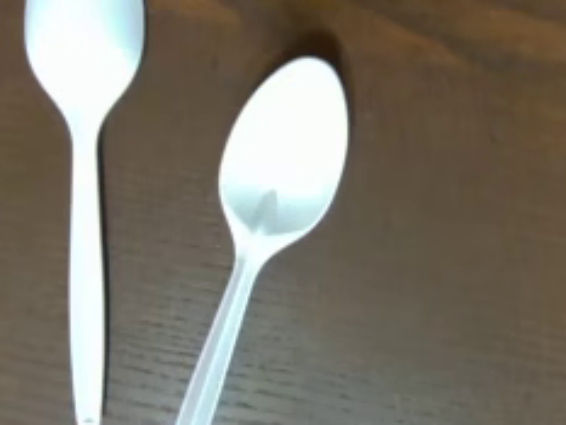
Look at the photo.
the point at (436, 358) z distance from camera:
10.6 inches.
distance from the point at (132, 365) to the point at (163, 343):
0.5 inches.
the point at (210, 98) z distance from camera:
10.4 inches.
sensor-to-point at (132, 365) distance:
10.8 inches.
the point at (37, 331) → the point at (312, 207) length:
4.1 inches.
